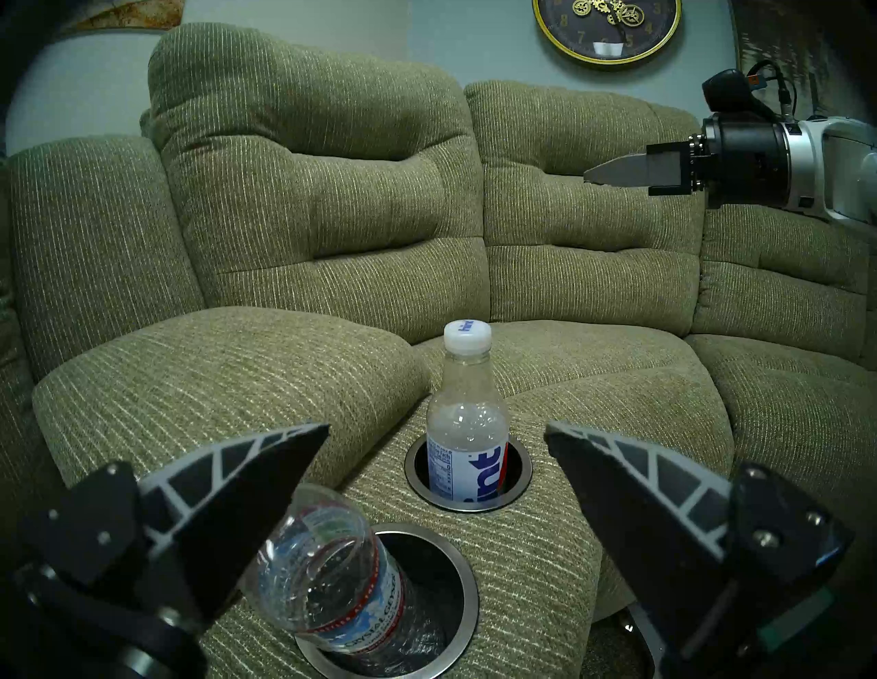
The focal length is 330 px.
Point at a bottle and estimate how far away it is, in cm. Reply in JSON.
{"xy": [467, 415], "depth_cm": 24.5}
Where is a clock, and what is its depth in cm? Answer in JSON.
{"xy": [598, 31], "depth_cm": 105.9}
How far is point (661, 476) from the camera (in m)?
0.067
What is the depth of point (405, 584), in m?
0.168
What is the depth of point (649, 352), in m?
0.641
